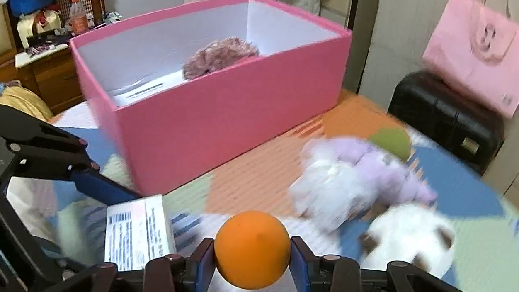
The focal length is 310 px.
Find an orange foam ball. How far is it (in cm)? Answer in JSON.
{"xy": [252, 244], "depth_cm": 12.2}
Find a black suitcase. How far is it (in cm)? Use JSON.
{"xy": [469, 130], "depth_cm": 66.0}
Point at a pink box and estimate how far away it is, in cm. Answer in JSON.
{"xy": [181, 132], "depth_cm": 25.2}
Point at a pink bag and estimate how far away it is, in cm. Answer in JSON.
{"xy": [478, 49], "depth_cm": 61.1}
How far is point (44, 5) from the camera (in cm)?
86.4
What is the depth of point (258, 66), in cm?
26.1
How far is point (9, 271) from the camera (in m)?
0.088
